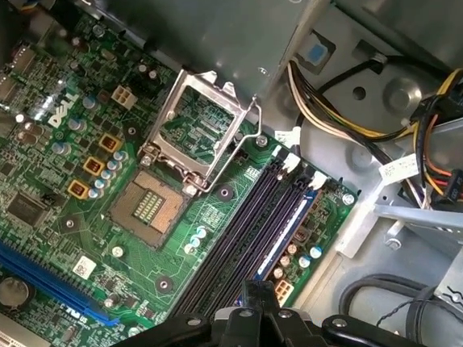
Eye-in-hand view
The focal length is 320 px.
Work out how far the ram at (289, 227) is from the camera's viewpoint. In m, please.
Around 0.192 m.
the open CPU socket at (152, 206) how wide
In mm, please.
About 41 mm.
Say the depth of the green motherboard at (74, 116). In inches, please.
It's roughly 8.3 in from the lens.
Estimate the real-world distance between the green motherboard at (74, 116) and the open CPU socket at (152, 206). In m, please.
~0.079 m
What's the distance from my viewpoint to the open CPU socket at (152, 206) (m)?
0.214 m.
